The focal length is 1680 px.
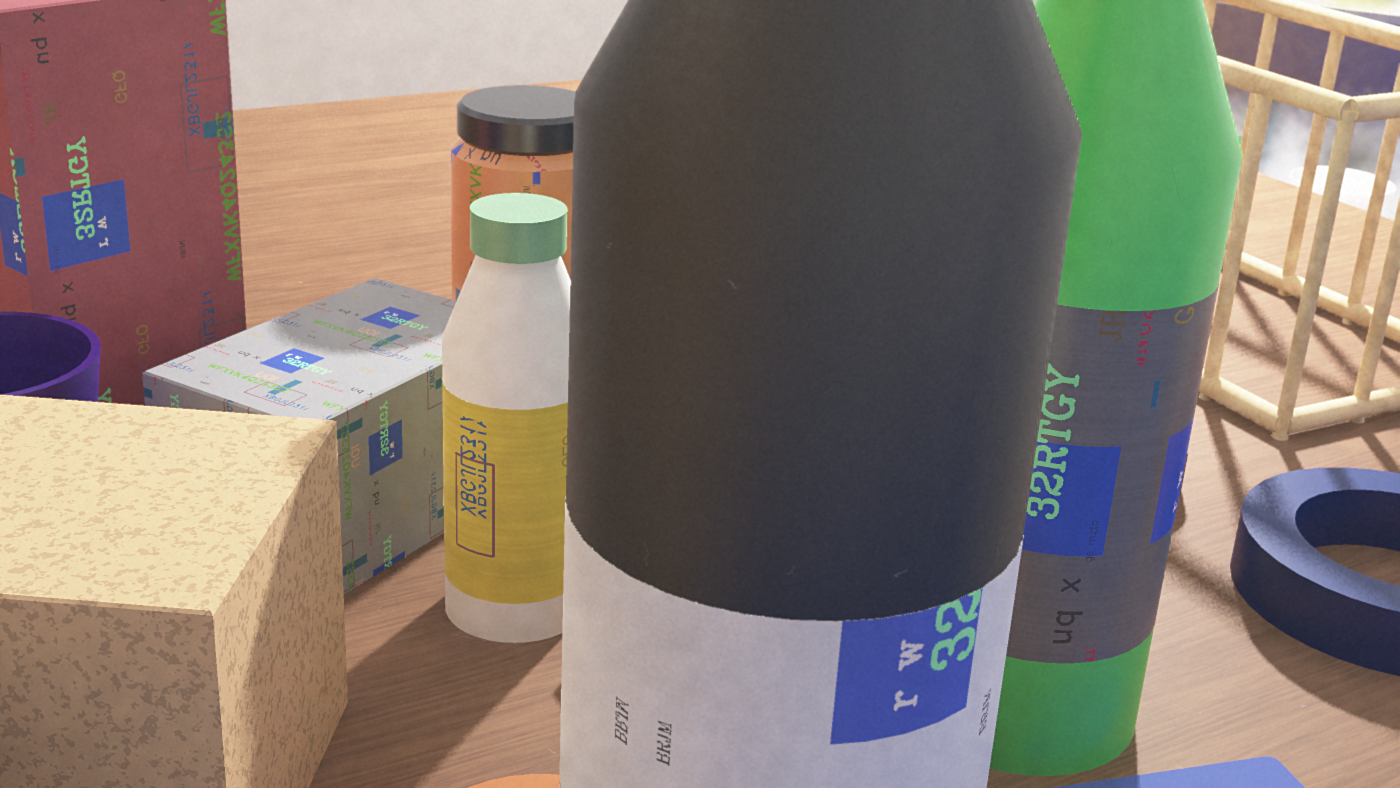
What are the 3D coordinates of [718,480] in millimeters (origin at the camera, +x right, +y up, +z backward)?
(3, -14, -278)

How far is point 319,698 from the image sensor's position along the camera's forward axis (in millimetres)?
485

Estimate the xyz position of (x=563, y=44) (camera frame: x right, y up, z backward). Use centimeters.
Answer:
(-30.7, 78.6, -377.8)

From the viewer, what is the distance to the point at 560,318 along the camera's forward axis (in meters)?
0.52

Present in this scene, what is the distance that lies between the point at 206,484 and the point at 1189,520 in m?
0.39

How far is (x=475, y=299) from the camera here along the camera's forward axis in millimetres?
520

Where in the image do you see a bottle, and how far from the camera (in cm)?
(507, 423), 52.4 cm

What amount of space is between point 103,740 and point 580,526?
6.43 inches

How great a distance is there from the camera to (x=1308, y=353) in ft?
2.73

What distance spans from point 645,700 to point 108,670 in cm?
15.7

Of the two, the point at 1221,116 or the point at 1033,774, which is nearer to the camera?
the point at 1221,116

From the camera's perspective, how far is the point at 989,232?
26.4 cm

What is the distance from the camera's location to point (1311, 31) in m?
2.13

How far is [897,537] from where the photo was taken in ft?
0.92

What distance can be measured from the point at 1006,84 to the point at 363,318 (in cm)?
40.2

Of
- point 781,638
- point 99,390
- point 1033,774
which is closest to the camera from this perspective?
point 781,638

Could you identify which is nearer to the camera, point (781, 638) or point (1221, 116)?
point (781, 638)

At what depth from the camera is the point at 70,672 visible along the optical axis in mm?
394
